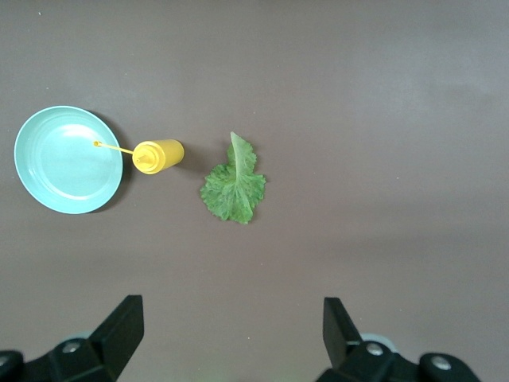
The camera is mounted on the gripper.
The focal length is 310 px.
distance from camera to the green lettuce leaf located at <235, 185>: 0.578 m
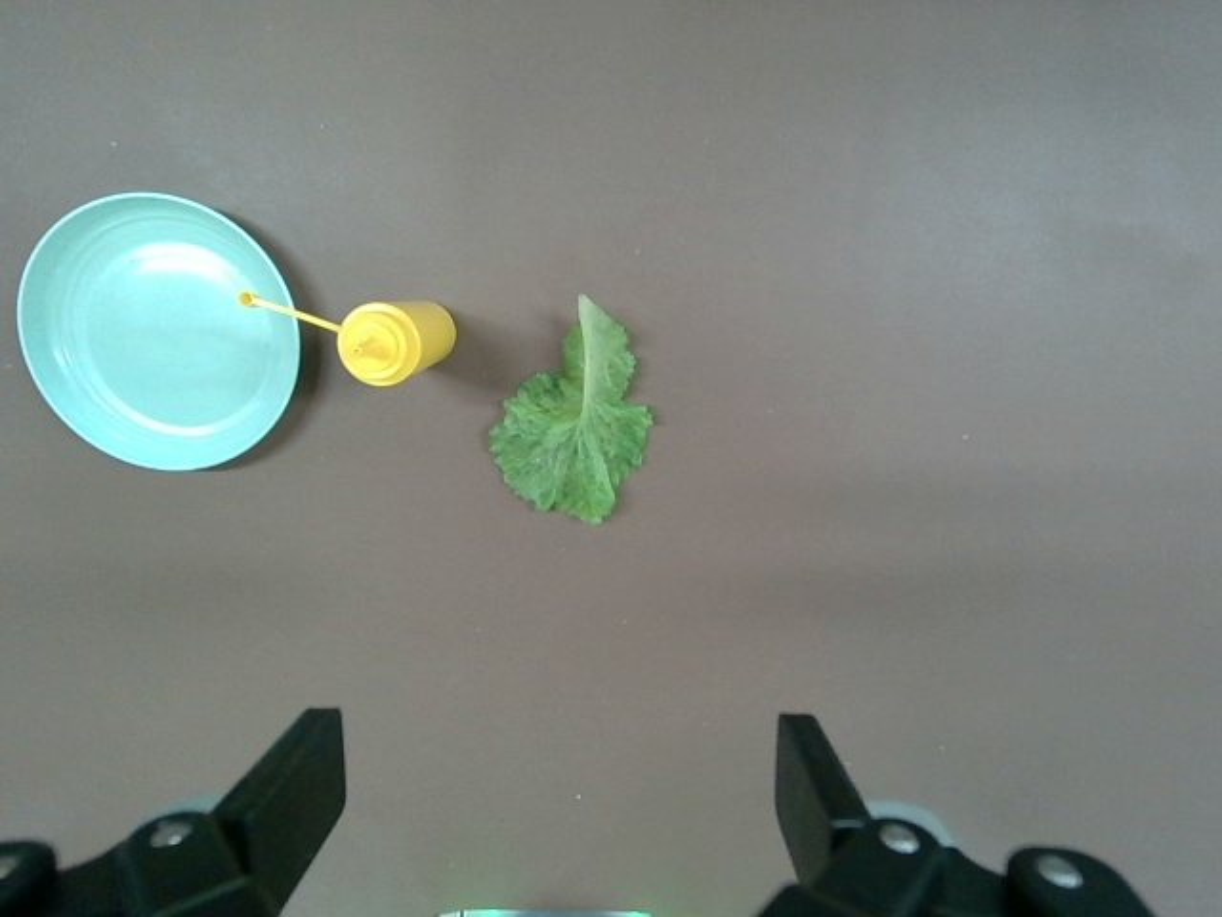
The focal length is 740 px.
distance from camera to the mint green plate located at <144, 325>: 0.548 m
